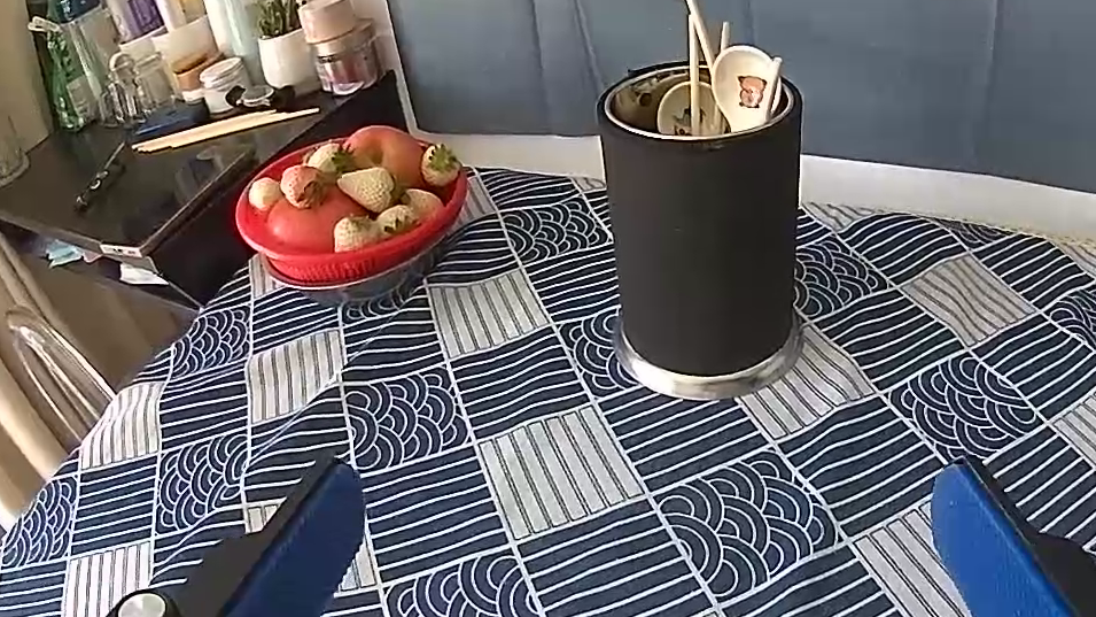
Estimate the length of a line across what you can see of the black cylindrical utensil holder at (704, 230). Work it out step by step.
Real span ~ 9.7 cm
Edges: (613, 230), (796, 233)
Span in pixels = sqrt((796 - 613)**2 + (233 - 230)**2) = 183 px
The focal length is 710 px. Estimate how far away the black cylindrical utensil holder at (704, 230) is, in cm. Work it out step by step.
Distance from the camera = focal length * real span / span in pixels = 710 * 9.7 / 183 = 37.6 cm
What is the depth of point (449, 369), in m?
0.438
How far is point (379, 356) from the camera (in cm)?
44.6
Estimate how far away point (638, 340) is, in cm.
41.1
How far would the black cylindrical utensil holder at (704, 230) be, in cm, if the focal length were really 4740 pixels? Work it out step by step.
Distance from the camera = focal length * real span / span in pixels = 4740 * 9.7 / 183 = 251.2 cm
